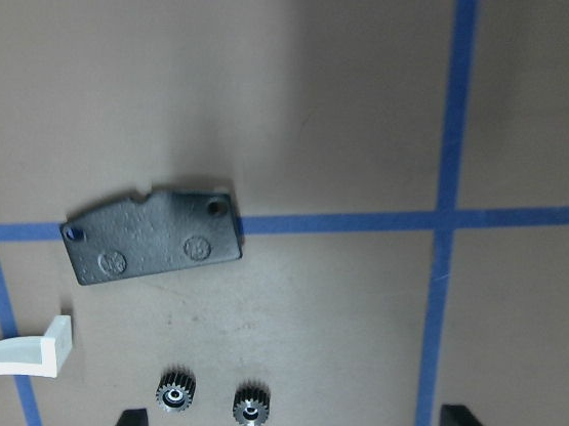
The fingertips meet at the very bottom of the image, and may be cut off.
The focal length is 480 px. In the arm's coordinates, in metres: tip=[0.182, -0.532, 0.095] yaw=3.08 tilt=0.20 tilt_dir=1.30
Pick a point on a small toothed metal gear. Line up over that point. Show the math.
Small toothed metal gear: at (252, 399)
Spot straight below the gripper: (285, 293)
Error right in the picture ≈ -0.019 m
Error up in the picture ≈ -0.065 m
Picture right, in the arm's axes = (cos(yaw), sin(yaw)) = (cos(3.08), sin(3.08)) = (-0.998, 0.062)
Picture up, in the arm's axes = (-sin(yaw), cos(yaw)) = (-0.062, -0.998)
Move = error right × picture right + error up × picture up = -0.019 × (-0.998, 0.062) + (-0.065) × (-0.062, -0.998) = (0.023, 0.064) m
Goal = tip + move = (0.182, -0.532) + (0.023, 0.064) = (0.205, -0.468) m
Length of the move = √(0.023² + 0.064²) = 0.068 m
Already lined up (within 0.02 m)? 0.068 ≥ 0.02, so no
